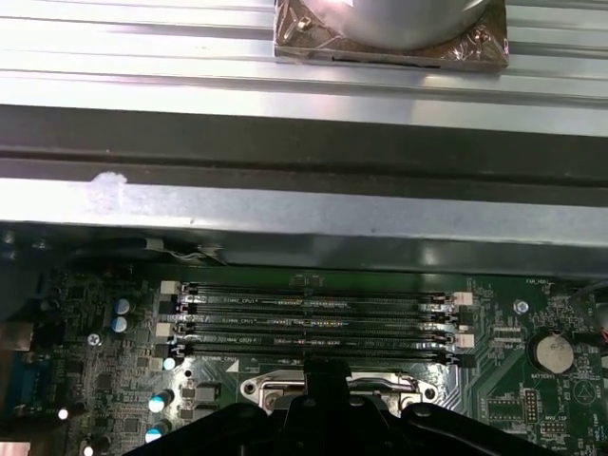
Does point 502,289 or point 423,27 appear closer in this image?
point 502,289

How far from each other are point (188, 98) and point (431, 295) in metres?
0.20

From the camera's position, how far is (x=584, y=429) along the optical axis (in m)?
0.20

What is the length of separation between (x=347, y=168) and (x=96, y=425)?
0.20 m

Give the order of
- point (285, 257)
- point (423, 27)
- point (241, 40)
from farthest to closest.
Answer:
point (241, 40)
point (423, 27)
point (285, 257)

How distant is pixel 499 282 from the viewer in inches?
8.28

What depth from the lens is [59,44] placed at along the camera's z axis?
249 mm

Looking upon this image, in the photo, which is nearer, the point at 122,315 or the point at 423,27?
the point at 122,315

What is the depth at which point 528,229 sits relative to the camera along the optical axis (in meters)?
0.06

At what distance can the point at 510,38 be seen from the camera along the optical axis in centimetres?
26.6

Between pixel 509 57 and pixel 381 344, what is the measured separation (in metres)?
0.22

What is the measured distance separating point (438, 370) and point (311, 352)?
69 millimetres

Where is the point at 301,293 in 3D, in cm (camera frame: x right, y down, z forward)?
(-0.1, 3.3, 20.4)

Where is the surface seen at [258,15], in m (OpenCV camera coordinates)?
(-0.032, -0.153, 0.263)

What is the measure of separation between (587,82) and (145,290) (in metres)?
0.32

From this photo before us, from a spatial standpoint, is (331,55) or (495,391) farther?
(331,55)

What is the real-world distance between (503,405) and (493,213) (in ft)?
0.60

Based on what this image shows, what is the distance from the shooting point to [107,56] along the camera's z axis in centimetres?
25.0

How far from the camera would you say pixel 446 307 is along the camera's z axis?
19.8 cm

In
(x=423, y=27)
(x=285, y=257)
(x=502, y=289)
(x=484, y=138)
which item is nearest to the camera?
(x=484, y=138)

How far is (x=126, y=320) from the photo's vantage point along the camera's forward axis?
0.19 metres

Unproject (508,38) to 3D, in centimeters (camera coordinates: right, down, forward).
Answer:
(14.7, -13.9, 26.6)

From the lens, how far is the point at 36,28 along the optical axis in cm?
25.1
